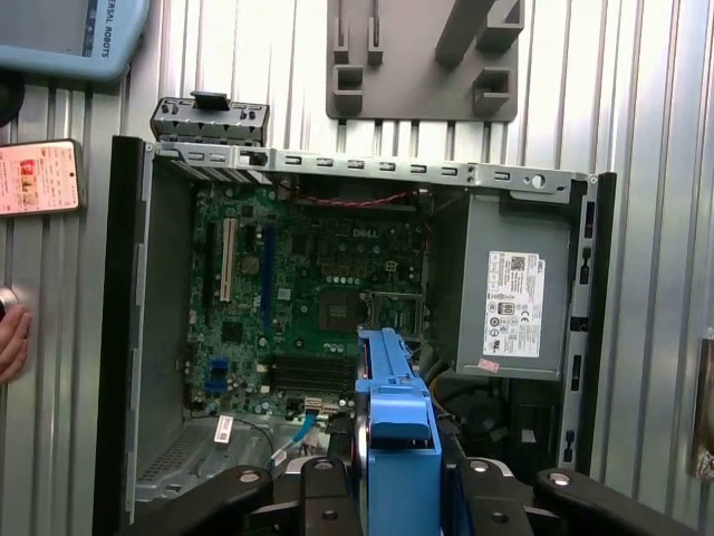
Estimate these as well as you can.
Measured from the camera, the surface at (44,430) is 48.6 centimeters away.
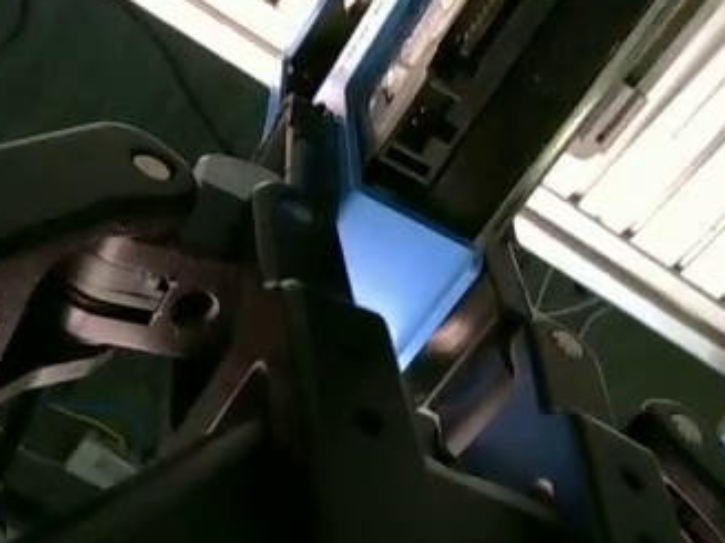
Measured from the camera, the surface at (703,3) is 42.1 centimeters away.
